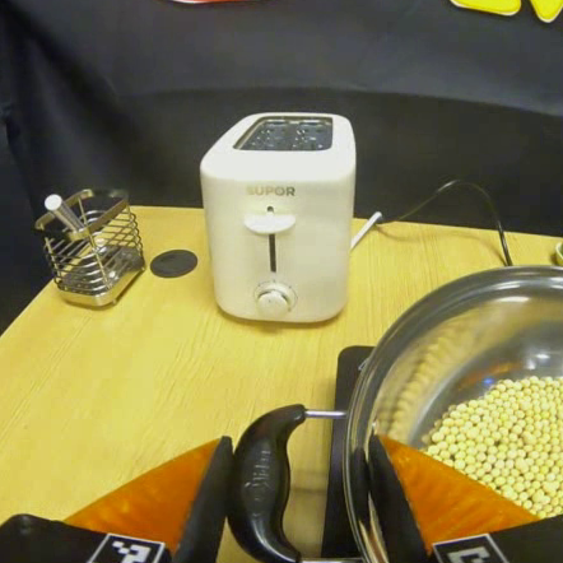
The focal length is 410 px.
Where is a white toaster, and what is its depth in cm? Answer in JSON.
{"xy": [279, 166], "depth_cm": 27.6}
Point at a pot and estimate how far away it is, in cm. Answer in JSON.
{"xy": [522, 321], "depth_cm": 21.7}
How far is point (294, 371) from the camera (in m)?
0.312
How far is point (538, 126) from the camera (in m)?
0.498
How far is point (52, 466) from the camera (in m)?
0.214
